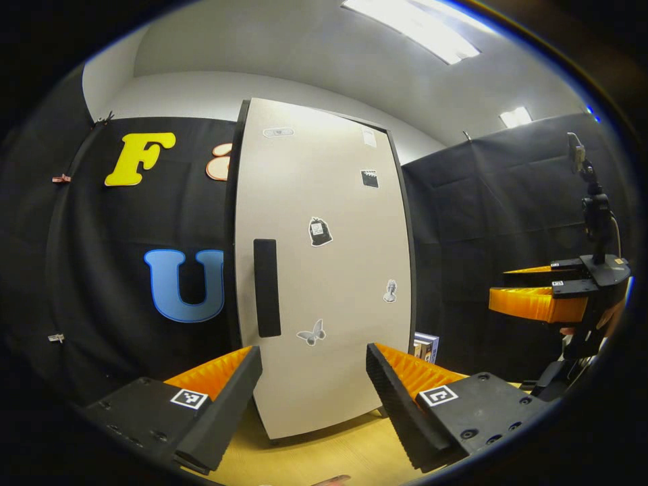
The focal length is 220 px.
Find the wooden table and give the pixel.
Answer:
(325,459)

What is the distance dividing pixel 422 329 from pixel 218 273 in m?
1.24

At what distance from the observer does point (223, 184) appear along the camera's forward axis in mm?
766

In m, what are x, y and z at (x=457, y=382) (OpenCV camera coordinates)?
(0.067, 0.076, 0.069)

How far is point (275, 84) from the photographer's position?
1392 millimetres

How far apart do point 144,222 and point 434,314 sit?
1.63m

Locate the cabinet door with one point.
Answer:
(325, 270)

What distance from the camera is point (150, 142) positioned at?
60.4 centimetres

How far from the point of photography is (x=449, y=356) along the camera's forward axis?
103.6cm

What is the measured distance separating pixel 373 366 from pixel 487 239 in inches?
50.21

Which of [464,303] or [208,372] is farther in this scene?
[464,303]

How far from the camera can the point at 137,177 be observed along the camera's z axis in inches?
22.37

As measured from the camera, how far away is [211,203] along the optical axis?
729 millimetres

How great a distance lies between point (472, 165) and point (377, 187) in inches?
44.52

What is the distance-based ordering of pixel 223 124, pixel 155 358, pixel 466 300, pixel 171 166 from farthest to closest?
pixel 466 300
pixel 223 124
pixel 171 166
pixel 155 358

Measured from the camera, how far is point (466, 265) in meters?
1.11

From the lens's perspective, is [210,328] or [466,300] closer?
[210,328]

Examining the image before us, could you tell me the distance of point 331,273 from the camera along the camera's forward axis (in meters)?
0.34

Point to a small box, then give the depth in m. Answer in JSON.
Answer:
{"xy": [425, 345], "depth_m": 0.577}

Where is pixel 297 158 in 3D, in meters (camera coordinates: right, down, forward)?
(-0.045, -0.169, 0.353)
